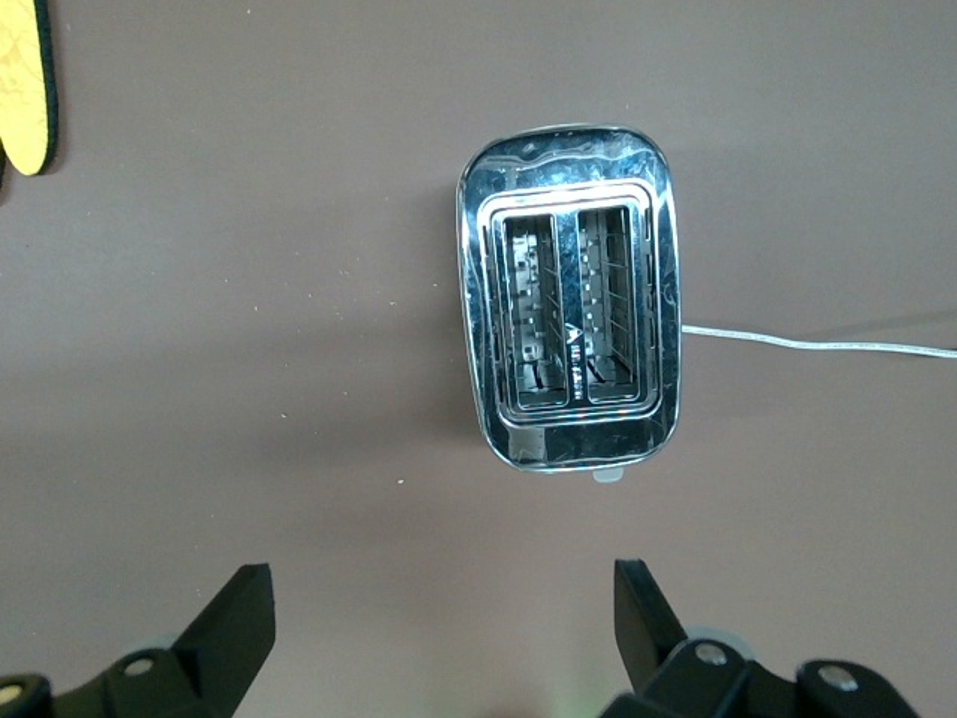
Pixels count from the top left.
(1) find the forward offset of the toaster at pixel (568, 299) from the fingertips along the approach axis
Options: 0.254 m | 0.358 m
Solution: 0.254 m
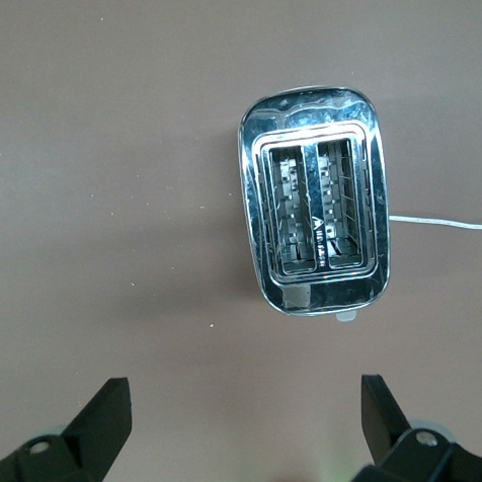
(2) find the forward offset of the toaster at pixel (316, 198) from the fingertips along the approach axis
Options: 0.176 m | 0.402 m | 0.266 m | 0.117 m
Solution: 0.266 m
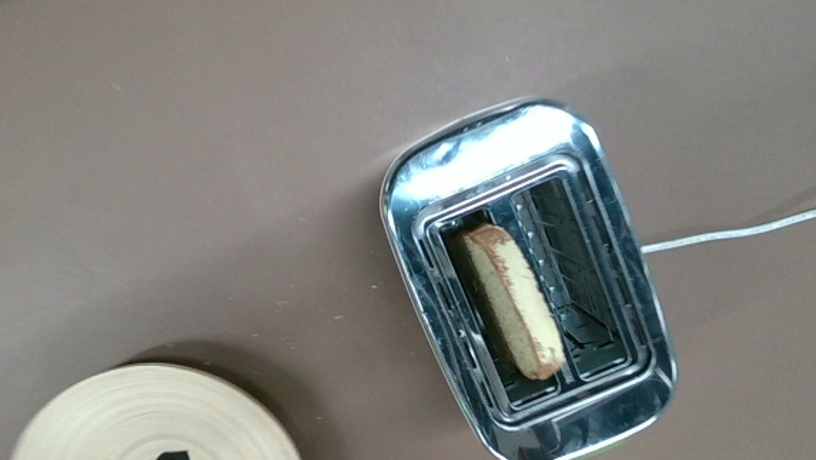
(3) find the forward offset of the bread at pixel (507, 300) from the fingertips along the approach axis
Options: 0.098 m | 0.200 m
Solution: 0.200 m
